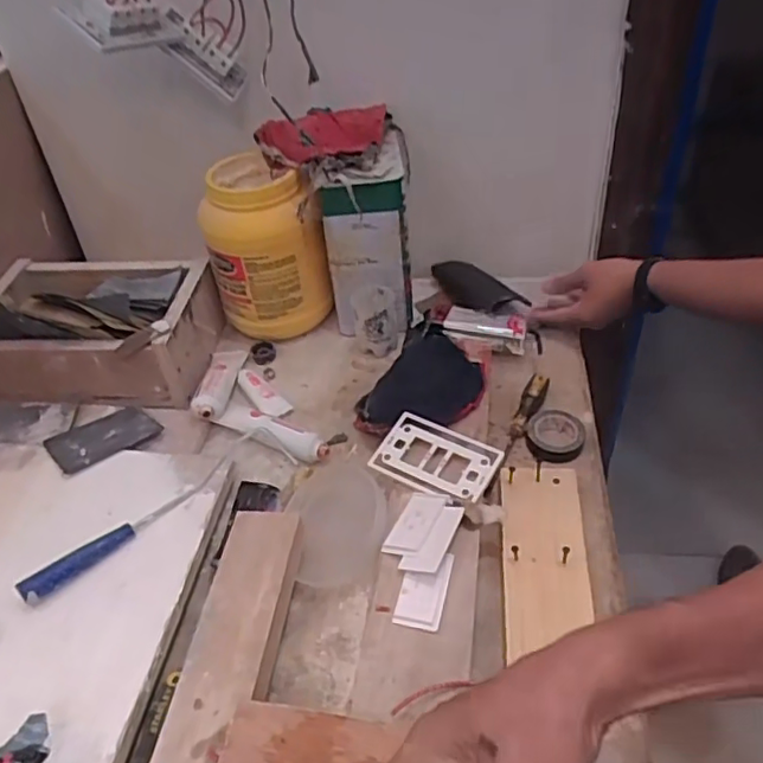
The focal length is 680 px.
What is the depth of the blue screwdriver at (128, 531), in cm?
67.3
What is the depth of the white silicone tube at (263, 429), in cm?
80.2
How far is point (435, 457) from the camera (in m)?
0.691
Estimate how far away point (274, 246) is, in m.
0.845
